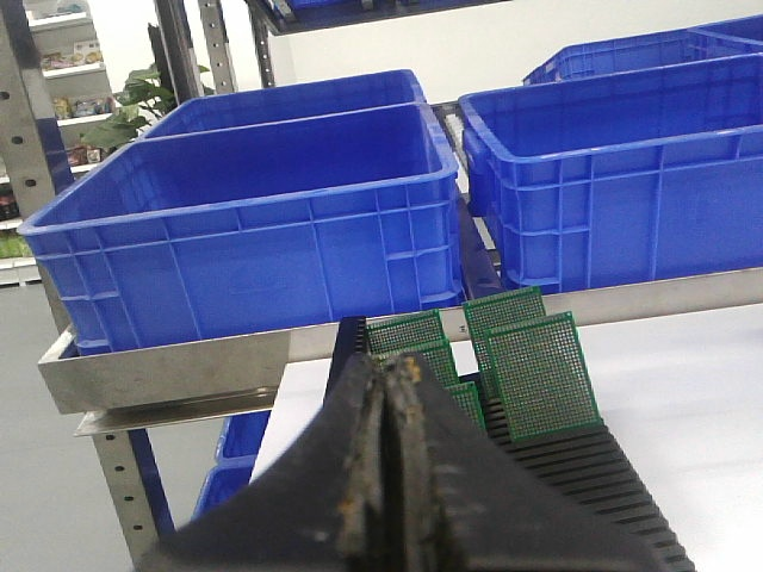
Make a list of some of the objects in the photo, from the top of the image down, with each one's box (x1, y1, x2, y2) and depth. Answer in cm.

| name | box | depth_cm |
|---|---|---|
| metal shelving rack | [0, 0, 763, 561] | 61.9 |
| blue plastic bin | [691, 15, 763, 58] | 106.7 |
| blue plastic bin | [523, 30, 702, 85] | 159.1 |
| blue plastic bin | [460, 55, 763, 293] | 54.3 |
| blue plastic bin | [143, 70, 426, 138] | 108.5 |
| blue plastic bin | [20, 104, 463, 354] | 54.8 |
| green mesh panel | [464, 287, 545, 399] | 44.2 |
| green mesh panel | [367, 309, 446, 354] | 45.0 |
| green mesh panel | [486, 313, 602, 440] | 38.7 |
| green mesh panel | [377, 340, 459, 387] | 39.2 |
| green mesh panel | [447, 381, 486, 429] | 33.8 |
| blue plastic bin | [192, 456, 256, 520] | 95.5 |

